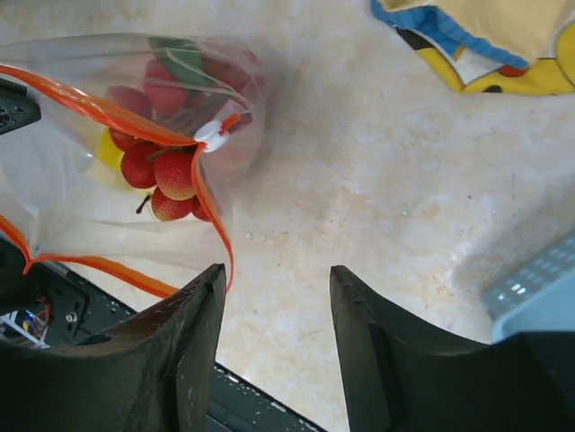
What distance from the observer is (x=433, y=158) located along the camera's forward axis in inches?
13.60

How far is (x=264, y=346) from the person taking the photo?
415mm

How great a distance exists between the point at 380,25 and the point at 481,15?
9.1 cm

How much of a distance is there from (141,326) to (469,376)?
6.8 centimetres

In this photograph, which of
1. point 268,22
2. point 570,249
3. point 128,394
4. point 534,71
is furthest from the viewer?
point 268,22

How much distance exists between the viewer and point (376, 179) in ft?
1.19

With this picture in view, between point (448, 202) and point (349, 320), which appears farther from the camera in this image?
point (448, 202)

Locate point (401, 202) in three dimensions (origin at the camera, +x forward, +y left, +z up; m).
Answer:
(0.358, -0.116, 0.017)

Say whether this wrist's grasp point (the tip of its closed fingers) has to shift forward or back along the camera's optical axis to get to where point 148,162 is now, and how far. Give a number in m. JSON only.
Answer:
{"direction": "forward", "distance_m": 0.149}

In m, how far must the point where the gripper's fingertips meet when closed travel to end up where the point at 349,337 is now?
0.05

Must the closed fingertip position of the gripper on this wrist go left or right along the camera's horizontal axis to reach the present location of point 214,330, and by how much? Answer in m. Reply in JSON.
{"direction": "left", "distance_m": 0.022}

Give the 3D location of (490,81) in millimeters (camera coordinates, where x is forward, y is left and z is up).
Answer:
(312, -183, 123)

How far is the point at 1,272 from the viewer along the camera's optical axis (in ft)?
1.57

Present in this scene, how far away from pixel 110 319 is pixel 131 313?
35 mm

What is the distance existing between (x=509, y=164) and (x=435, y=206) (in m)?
0.08

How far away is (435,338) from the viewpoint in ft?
0.23

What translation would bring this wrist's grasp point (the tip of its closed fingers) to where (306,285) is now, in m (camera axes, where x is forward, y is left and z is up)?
(0.245, -0.025, -0.054)

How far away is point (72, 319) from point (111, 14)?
39.3cm

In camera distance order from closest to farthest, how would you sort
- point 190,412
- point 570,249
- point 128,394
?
point 128,394 < point 190,412 < point 570,249

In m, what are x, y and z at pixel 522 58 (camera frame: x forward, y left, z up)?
(0.296, -0.200, 0.137)

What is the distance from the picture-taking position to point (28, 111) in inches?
6.91

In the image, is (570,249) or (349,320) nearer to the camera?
(349,320)

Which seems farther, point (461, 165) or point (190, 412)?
point (461, 165)

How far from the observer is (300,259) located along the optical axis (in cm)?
39.2

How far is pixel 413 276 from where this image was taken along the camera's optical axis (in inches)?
14.27

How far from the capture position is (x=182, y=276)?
0.43 meters

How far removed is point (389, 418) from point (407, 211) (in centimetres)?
30.9
